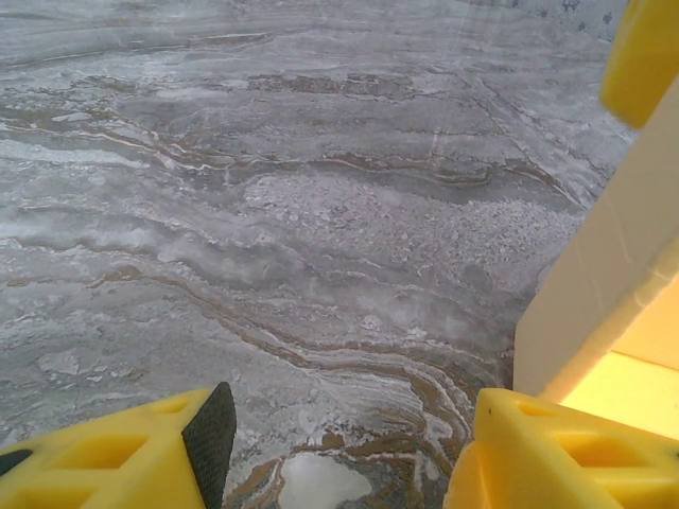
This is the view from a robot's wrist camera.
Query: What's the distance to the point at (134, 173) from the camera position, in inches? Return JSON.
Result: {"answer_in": 6.9}
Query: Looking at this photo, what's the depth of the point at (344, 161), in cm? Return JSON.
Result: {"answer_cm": 20.8}
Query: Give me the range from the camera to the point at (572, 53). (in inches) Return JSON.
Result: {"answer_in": 17.2}
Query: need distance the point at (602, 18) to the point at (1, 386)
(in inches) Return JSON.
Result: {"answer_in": 28.9}
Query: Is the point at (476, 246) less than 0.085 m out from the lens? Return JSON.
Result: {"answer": false}
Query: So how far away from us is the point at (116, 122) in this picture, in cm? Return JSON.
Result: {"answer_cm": 20.3}
